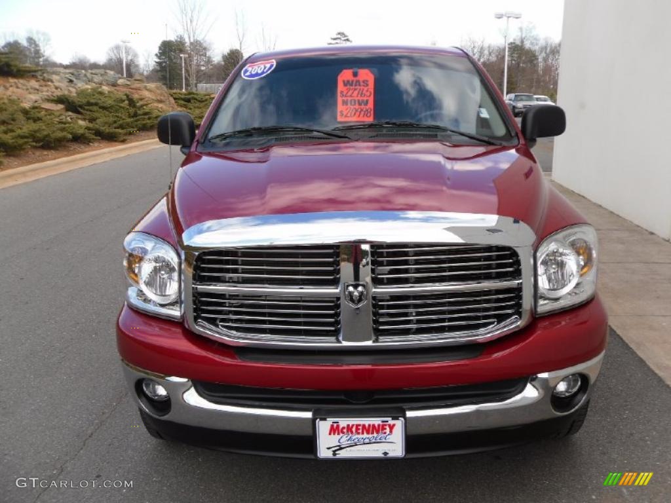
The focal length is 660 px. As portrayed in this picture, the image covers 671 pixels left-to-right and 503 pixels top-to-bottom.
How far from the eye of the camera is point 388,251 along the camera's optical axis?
2354 mm

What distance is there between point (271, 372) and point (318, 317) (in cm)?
26

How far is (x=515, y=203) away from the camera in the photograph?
2549mm

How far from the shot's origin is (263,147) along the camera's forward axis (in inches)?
131

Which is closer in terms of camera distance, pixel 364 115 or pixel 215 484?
pixel 215 484

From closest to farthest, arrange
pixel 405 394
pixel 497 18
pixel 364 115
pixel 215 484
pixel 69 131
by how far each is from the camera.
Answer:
pixel 405 394 → pixel 215 484 → pixel 364 115 → pixel 69 131 → pixel 497 18

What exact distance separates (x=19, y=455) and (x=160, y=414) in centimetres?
103

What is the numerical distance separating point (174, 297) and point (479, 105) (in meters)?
2.10

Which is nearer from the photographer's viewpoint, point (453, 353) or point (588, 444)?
point (453, 353)

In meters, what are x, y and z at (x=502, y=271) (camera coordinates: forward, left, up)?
(2.40, -0.61, -0.07)

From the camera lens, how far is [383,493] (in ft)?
9.04

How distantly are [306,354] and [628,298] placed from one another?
3.64 metres

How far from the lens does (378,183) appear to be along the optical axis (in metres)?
2.64

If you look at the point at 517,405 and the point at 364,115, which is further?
the point at 364,115

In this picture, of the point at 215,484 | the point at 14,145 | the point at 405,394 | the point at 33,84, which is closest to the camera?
the point at 405,394

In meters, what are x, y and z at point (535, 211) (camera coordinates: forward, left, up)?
(2.56, -0.78, 0.15)

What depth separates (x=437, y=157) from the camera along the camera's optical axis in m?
2.98

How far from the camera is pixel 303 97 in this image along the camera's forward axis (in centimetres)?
375

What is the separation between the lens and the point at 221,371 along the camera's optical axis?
2385 mm

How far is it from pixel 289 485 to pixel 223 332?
834 millimetres

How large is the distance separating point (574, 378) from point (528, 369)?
0.26 m

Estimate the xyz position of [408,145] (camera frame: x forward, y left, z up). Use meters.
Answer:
(3.21, -0.36, 0.52)

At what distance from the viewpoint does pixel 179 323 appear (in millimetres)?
2525
